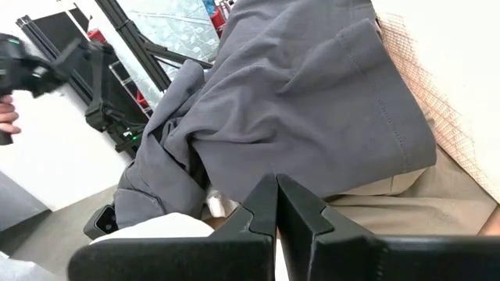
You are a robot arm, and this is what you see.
The along-axis distance from the fingertips to the grey garment seen at (297,117) works out to 13 cm.
Measured against the claw, the grey garment seen at (297,117) lies right.
